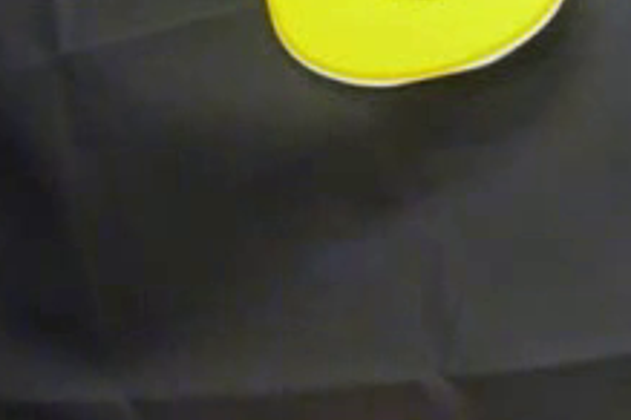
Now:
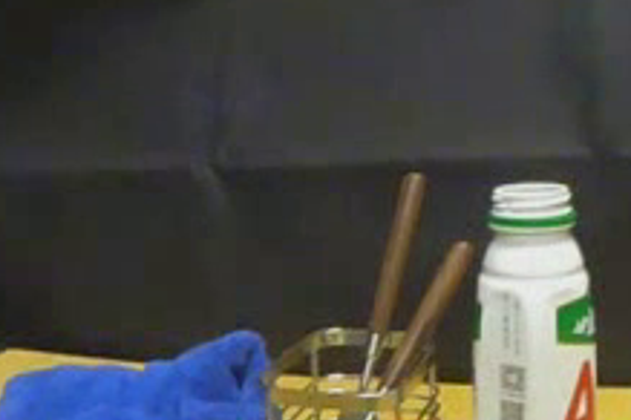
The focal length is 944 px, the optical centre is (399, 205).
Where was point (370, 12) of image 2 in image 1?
[586, 206]
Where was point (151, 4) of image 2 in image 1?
[358, 214]
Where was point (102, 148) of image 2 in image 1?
[327, 359]
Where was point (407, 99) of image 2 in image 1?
out of view
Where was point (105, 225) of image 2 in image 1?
out of view
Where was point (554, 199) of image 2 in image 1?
out of view
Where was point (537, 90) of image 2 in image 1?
out of view
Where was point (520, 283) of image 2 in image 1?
out of view
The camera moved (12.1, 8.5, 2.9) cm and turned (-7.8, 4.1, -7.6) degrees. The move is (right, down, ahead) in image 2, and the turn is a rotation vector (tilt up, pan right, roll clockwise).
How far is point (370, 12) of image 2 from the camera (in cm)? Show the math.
In image 1: (586, 206)
Lens distortion: too large to triangulate
Estimated depth ≈ 69.8 cm
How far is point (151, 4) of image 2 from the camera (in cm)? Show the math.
In image 1: (358, 214)
Lens distortion: too large to triangulate
Estimated depth ≈ 74.0 cm
